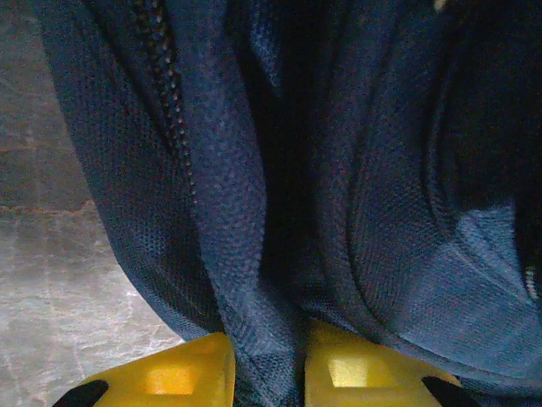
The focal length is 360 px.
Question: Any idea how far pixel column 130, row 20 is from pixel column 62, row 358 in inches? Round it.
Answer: 4 inches or so.

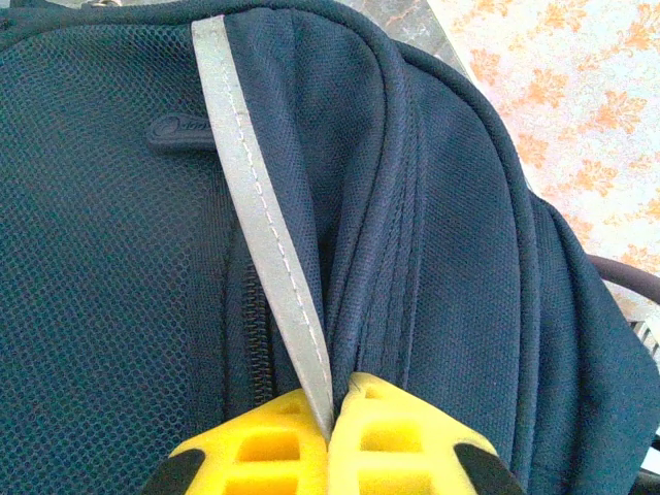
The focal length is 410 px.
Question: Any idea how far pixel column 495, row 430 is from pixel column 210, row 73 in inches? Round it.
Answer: 5 inches or so.

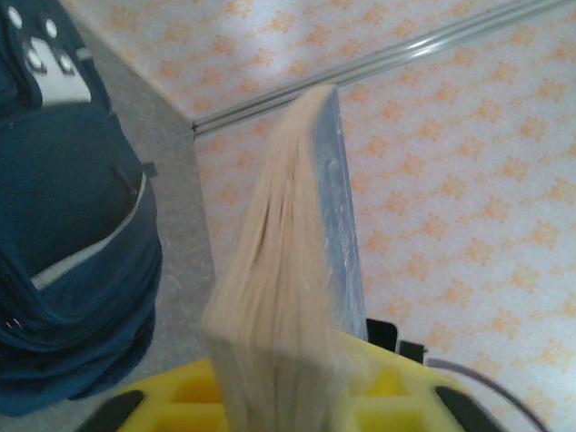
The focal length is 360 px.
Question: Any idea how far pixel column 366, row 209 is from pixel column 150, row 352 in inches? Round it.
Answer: 20 inches or so.

